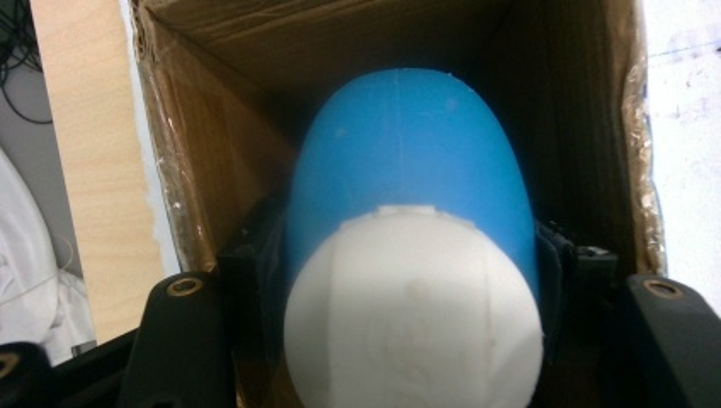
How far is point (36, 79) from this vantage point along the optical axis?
3.285 ft

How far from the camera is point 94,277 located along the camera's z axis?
292 mm

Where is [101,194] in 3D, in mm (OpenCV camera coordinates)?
(-203, -8, 286)

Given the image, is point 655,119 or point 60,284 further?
point 60,284

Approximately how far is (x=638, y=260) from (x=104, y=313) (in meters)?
0.348

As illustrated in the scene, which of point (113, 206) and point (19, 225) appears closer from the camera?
point (113, 206)

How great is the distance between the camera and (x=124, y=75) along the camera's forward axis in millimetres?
277

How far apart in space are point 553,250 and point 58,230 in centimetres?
129.4

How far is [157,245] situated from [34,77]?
1.095 meters

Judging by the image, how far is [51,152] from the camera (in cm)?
100.8

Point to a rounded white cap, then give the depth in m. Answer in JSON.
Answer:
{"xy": [414, 310], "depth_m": 0.059}

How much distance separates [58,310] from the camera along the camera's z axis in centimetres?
95.7

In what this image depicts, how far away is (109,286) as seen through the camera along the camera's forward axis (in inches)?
11.42

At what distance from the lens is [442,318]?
5.8cm

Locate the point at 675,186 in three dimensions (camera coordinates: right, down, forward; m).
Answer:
(0.189, -0.011, 0.219)

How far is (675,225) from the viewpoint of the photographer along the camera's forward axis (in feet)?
0.722

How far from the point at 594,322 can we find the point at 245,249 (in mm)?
74

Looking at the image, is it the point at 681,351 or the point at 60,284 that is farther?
the point at 60,284

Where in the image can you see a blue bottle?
[408,162]
